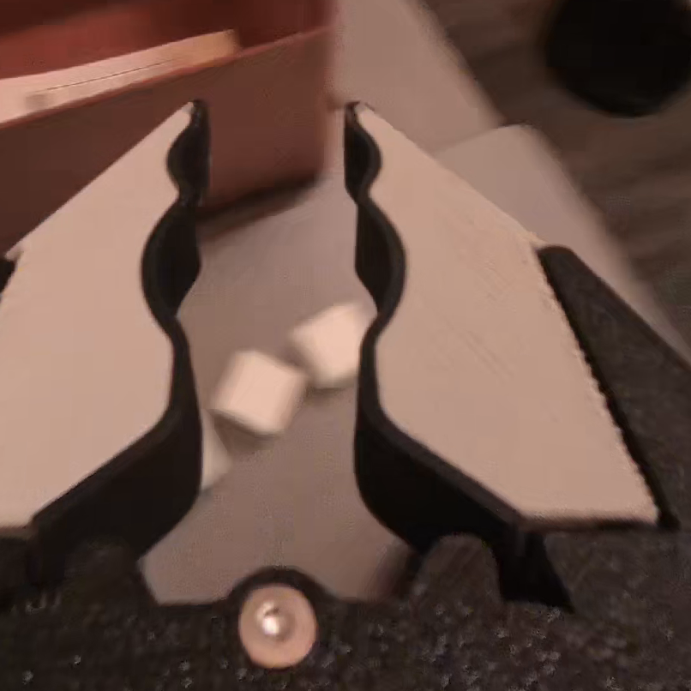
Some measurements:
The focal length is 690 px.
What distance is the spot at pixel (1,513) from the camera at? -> 6.6 cm
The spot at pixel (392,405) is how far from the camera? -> 7.8 cm
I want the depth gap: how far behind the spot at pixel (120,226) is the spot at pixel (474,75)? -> 150.8 cm
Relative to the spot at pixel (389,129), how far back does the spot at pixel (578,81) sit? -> 145.5 cm
